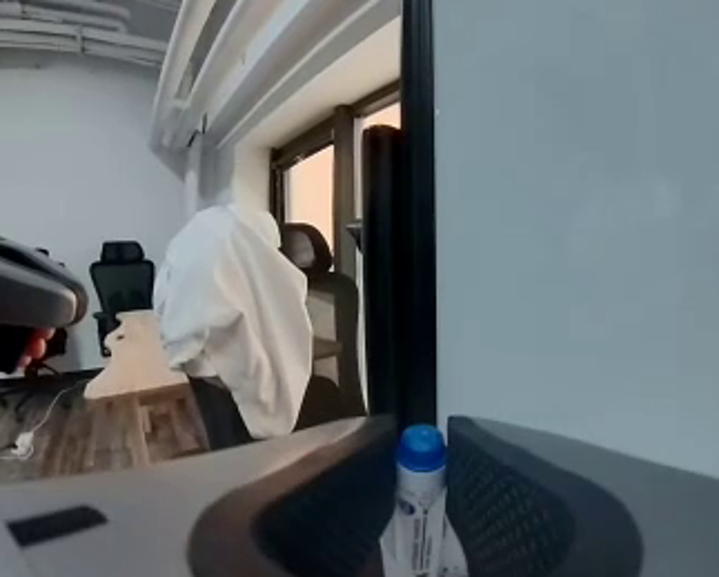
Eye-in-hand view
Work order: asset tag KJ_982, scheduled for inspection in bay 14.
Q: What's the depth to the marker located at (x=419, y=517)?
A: 108 millimetres.
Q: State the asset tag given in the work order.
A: The asset tag in the work order is KJ_982.
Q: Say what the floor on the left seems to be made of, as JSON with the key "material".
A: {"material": "wood"}
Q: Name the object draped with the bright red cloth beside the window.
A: The cloth beside the window is white, not red, and it seems to be draped over a chair.
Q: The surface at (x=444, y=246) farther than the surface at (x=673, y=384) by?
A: 66 millimetres.
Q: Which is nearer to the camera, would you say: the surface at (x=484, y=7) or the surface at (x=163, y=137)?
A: The surface at (x=484, y=7).
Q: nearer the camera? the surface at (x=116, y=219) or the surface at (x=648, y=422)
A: The surface at (x=648, y=422).
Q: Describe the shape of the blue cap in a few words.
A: Short, rounded cylinder
